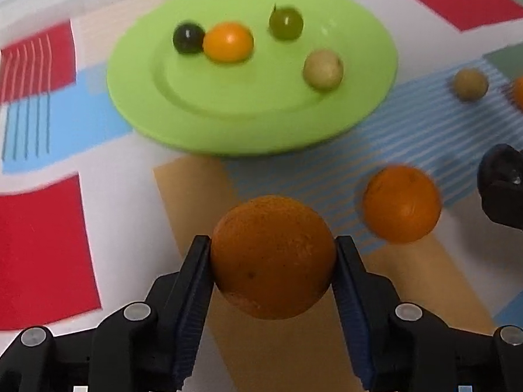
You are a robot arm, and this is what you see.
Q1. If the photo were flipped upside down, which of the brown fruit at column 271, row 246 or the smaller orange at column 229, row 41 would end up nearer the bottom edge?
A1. The smaller orange.

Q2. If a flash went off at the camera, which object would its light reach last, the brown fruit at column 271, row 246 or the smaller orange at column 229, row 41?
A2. The smaller orange.

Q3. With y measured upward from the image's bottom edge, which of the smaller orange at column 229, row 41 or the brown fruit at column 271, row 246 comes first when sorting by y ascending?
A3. The brown fruit.

